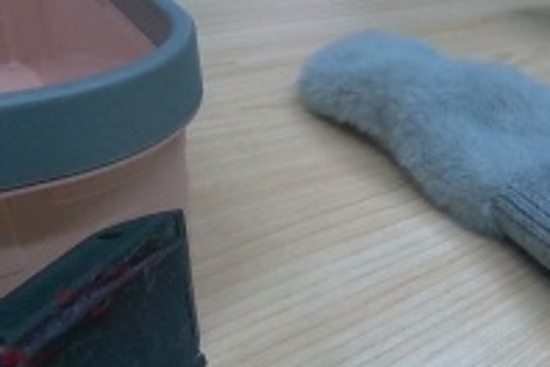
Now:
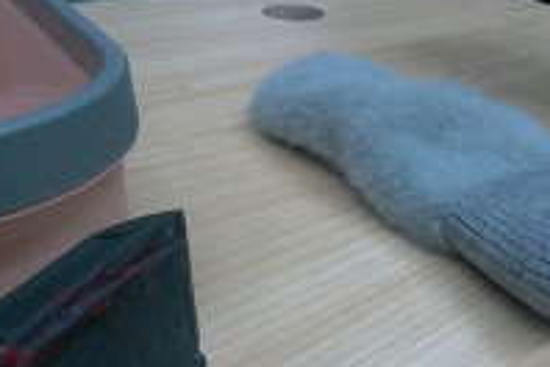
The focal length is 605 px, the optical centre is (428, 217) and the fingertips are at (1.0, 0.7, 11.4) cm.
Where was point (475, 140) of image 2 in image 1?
[527, 122]
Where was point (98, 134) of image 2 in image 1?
[161, 101]
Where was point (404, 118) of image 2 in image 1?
[454, 97]
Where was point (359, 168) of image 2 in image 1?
[408, 147]
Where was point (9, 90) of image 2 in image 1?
[69, 59]
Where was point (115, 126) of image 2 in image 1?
[179, 94]
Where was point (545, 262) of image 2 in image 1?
out of view
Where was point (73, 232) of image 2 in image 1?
[138, 197]
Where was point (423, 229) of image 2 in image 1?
[472, 210]
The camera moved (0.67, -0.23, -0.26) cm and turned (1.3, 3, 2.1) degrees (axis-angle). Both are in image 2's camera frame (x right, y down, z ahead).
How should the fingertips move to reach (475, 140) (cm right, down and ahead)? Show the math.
In image 1: (527, 122)
Lens distortion: small
Corrected for the turn = (527, 122) rotated by (-1.3, -3, -2.1) degrees = (491, 134)
Disparity in x = 491 − 475 = 16 px
Pixels from centre = 491 − 428 = 63 px
Depth = (focal length × move right − pixels from centre × move ahead) ÷ disparity = (605 × 0.67 − 63 × (-0.26)) ÷ 16 = (405.35 − (-16.38)) ÷ 16 = 421.73 ÷ 16 = 26.4 cm
Right of the camera = (x − centre x) × depth ÷ focal length = (475 − 428) × 26.4 ÷ 605 = 2.1 cm
Down from the camera = (y − centre y) × depth ÷ focal length = (140 − 217) × 26.4 ÷ 605 = -3.4 cm
From the fingertips = (right, down, depth) − fingertips = (2.1, -3.4, 26.4) − (1.0, 0.7, 11.4) = (1.1, -4.1, 15.0) cm
Between the fingers? no
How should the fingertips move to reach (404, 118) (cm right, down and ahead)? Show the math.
In image 1: (454, 97)
Lens distortion: small, but there's too little parallax to triangulate reliably
Depth ≈ 26.4 cm
Right of the camera = (x − centre x) × depth ÷ focal length = (404 − 428) × 26.4 ÷ 605 = -1.0 cm
Down from the camera = (y − centre y) × depth ÷ focal length = (118 − 217) × 26.4 ÷ 605 = -4.3 cm
From the fingertips = (right, down, depth) − fingertips = (-1.0, -4.3, 26.4) − (1.0, 0.7, 11.4) = (-2.0, -5.0, 15.0) cm
Between the fingers? no
